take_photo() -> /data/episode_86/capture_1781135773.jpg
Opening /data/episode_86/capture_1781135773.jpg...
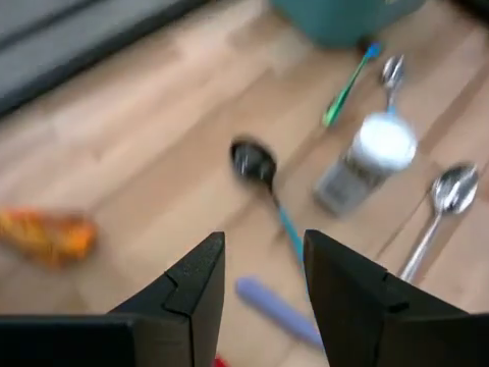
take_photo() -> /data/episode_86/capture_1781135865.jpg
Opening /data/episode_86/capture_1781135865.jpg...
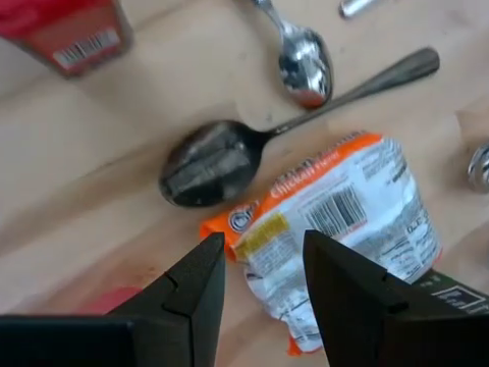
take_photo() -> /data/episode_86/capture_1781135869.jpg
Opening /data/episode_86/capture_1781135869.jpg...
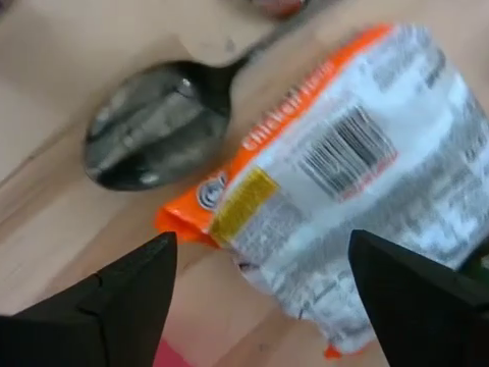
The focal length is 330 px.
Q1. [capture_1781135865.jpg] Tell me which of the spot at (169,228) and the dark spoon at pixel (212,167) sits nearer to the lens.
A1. the dark spoon at pixel (212,167)

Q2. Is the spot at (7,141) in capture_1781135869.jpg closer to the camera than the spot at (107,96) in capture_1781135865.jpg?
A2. yes

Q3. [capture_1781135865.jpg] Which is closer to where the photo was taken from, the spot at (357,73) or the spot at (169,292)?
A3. the spot at (169,292)

